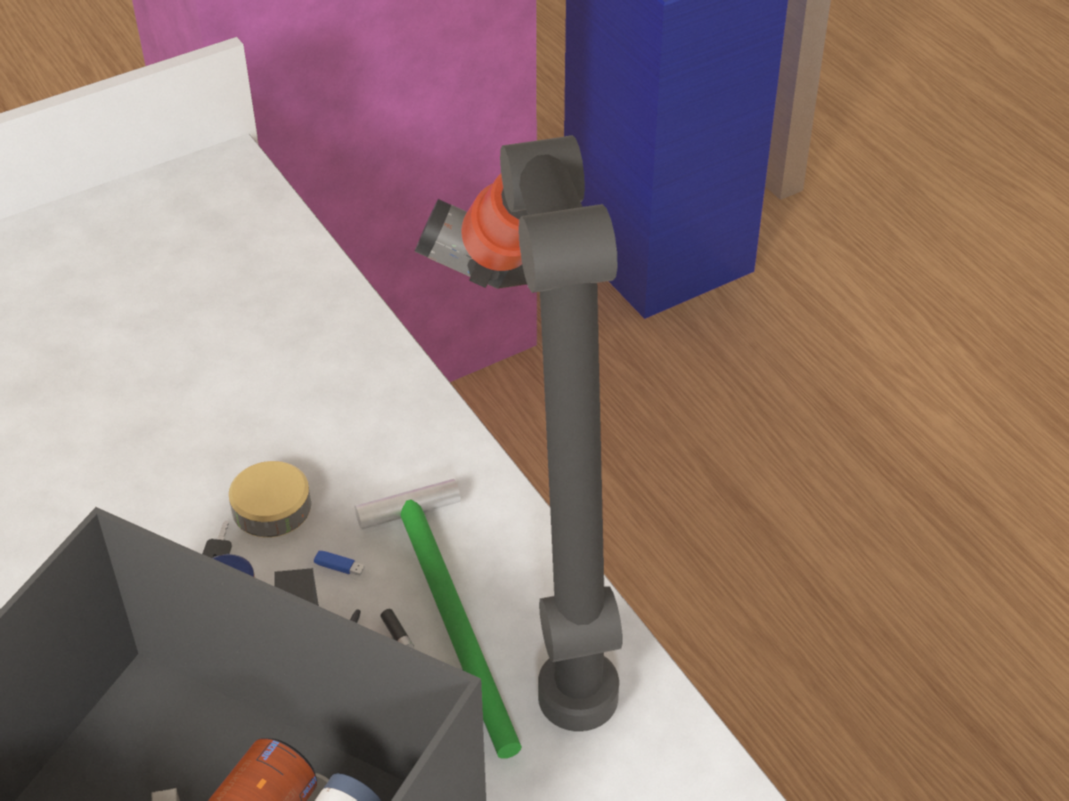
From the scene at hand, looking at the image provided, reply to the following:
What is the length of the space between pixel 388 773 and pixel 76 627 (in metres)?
0.320

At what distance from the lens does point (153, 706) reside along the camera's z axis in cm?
161.6

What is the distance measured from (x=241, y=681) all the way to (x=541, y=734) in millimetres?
290

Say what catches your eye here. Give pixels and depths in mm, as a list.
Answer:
- key (218, 544): 1755 mm
- can (270, 498): 1757 mm

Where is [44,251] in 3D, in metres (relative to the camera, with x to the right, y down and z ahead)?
(-0.615, -0.187, 2.087)

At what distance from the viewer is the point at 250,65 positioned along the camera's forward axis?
98.40 inches

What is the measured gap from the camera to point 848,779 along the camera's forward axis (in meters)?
2.613

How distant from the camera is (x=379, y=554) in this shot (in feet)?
5.742

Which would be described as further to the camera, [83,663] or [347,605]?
[347,605]

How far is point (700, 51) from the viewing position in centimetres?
293.1

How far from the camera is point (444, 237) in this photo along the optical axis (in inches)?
67.40

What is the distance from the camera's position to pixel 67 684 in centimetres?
155.8

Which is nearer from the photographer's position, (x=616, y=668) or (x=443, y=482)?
(x=616, y=668)

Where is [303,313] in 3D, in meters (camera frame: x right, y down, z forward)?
(-0.279, -0.105, 2.006)

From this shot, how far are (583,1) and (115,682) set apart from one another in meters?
1.811

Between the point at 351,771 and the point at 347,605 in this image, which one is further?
the point at 347,605

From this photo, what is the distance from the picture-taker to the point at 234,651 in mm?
1551

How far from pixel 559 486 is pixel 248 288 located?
2.476 feet
